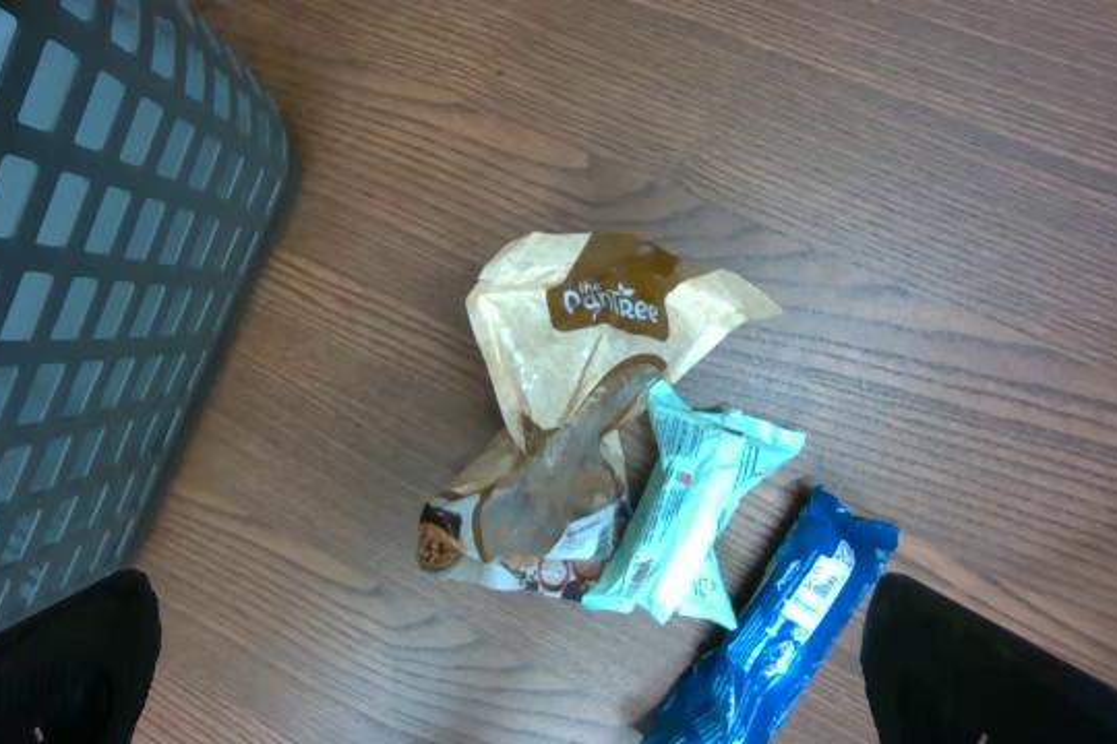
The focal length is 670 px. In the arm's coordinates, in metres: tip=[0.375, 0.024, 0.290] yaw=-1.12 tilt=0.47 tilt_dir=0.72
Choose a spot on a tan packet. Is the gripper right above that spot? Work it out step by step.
Tan packet: pixel (598, 317)
Spot straight below the gripper: (565, 446)
Gap right in the picture ≈ 0.015 m
Gap up in the picture ≈ 0.061 m
Picture right, in the arm's axes = (cos(yaw), sin(yaw)) = (cos(-1.12), sin(-1.12)) = (0.436, -0.900)
Picture up, in the arm's axes = (-sin(yaw), cos(yaw)) = (0.900, 0.436)
Move = gap right · picture right + gap up · picture up = 0.015 · (0.436, -0.900) + 0.061 · (0.900, 0.436) = (0.061, 0.013) m
Goal = tip + move = (0.375, 0.024) + (0.061, 0.013) = (0.436, 0.037) m
Length of the move = √(0.061² + 0.013²) = 0.062 m
Lined up (within 0.02 m)? 0.062 ≥ 0.02, so no
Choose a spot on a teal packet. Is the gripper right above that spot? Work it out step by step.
Teal packet: pixel (722, 447)
Spot straight below the gripper: (565, 446)
Gap right in the picture ≈ 0.077 m
Gap up in the picture ≈ -0.003 m
Picture right, in the arm's axes = (cos(yaw), sin(yaw)) = (cos(-1.12), sin(-1.12)) = (0.436, -0.900)
Picture up, in the arm's axes = (-sin(yaw), cos(yaw)) = (0.900, 0.436)
Move = gap right · picture right + gap up · picture up = 0.077 · (0.436, -0.900) + (-0.003) · (0.900, 0.436) = (0.031, -0.071) m
Goal = tip + move = (0.375, 0.024) + (0.031, -0.071) = (0.406, -0.047) m
Length of the move = √(0.031² + (-0.071)²) = 0.077 m
Lined up (within 0.02 m)? 0.077 ≥ 0.02, so no
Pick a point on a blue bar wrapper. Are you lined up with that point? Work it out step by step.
Blue bar wrapper: pixel (733, 701)
Spot straight below the gripper: (565, 446)
Gap right in the picture ≈ 0.085 m
Gap up in the picture ≈ -0.132 m
Picture right, in the arm's axes = (cos(yaw), sin(yaw)) = (cos(-1.12), sin(-1.12)) = (0.436, -0.900)
Picture up, in the arm's axes = (-sin(yaw), cos(yaw)) = (0.900, 0.436)
Move = gap right · picture right + gap up · picture up = 0.085 · (0.436, -0.900) + (-0.132) · (0.900, 0.436) = (-0.082, -0.134) m
Goal = tip + move = (0.375, 0.024) + (-0.082, -0.134) = (0.293, -0.110) m
Length of the move = √((-0.082)² + (-0.134)²) = 0.157 m
Lined up (within 0.02 m)? 0.157 ≥ 0.02, so no
